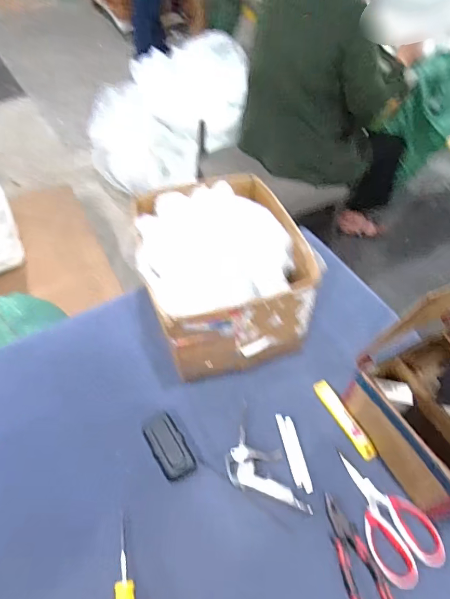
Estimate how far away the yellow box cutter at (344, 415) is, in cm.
68.0
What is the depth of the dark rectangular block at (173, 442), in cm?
65.3
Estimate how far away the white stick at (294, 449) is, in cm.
64.7
